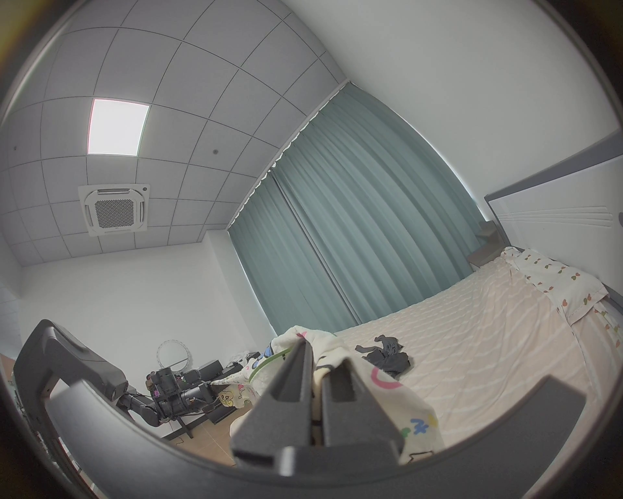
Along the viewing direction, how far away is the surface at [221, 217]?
Approximately 2.84 meters

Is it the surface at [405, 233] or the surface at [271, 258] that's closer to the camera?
The surface at [405, 233]

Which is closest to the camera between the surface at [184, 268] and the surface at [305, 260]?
The surface at [305, 260]

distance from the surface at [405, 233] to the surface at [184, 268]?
Approximately 3.45 meters

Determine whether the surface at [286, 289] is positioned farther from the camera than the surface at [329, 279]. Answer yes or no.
Yes

